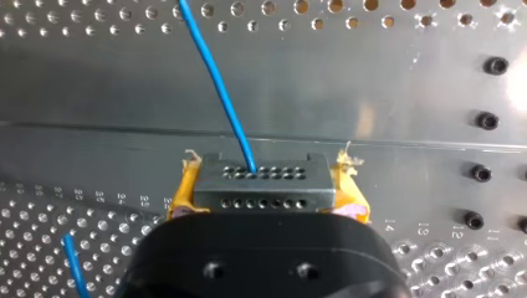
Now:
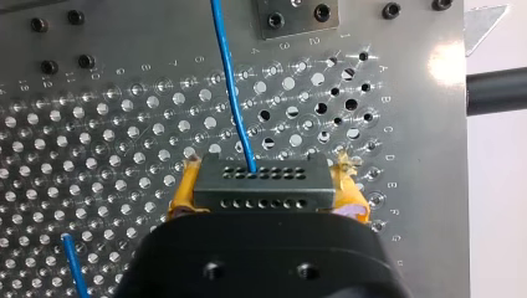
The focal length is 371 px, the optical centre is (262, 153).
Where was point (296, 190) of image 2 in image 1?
moved
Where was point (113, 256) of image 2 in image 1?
out of view
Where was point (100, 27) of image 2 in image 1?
out of view
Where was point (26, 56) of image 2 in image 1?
[441, 199]
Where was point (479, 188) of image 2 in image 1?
out of view
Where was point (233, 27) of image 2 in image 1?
out of view
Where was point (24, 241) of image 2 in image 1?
out of view
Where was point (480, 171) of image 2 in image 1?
out of view
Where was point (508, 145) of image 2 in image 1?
out of view
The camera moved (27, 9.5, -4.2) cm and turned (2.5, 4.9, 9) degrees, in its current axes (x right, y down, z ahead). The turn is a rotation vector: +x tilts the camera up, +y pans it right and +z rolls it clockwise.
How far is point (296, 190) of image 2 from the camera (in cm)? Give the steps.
Match in image 1: it moved, so can't triangulate
Depth ≈ 10.8 cm
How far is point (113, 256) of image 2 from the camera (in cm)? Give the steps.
Match in image 1: out of view, so can't triangulate
Depth ≈ 31.0 cm
